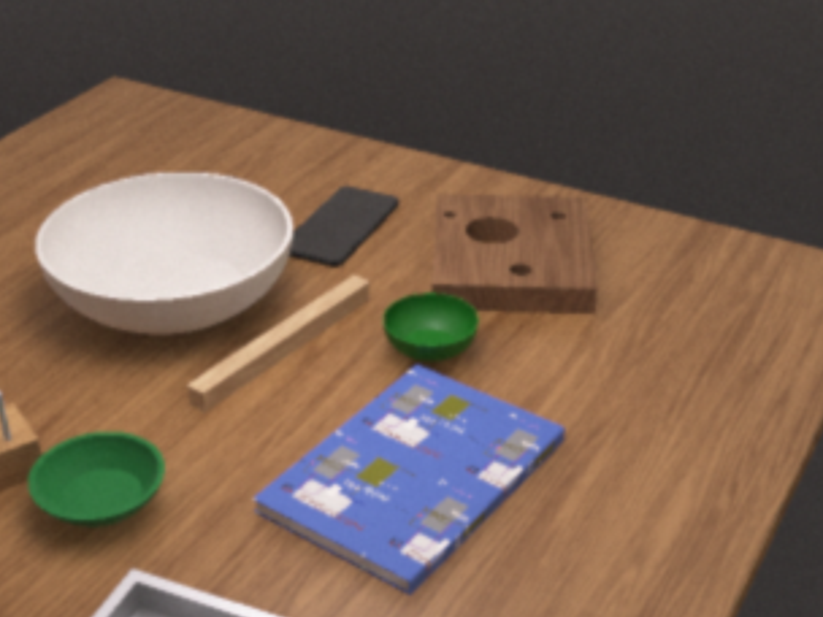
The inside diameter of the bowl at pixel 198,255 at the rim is 0.223 m.
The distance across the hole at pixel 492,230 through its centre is 0.052 m.
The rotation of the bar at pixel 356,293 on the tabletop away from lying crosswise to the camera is 53°.
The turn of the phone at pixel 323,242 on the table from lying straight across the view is 66°.
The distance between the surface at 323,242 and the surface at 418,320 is 0.166 m.
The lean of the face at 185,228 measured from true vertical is 47°.
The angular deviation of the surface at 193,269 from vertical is 90°.
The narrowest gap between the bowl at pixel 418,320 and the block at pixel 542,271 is 0.018 m.
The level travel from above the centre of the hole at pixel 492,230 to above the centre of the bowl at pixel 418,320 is 0.169 m.
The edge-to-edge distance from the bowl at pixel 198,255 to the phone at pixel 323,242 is 0.031 m.
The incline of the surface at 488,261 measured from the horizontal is 0°.
